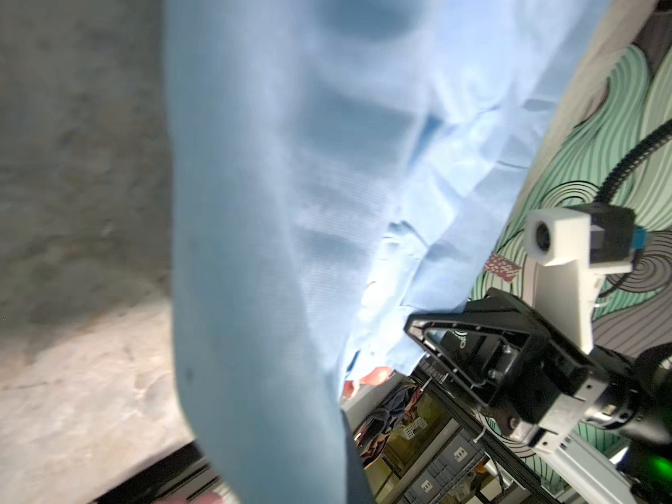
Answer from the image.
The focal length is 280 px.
Between point (98, 173) and point (511, 269), the lens is nearest to point (98, 173).
The scene depth at point (122, 309) is 3 inches.
Seen from the camera, point (627, 398) lies at a depth of 8 inches.
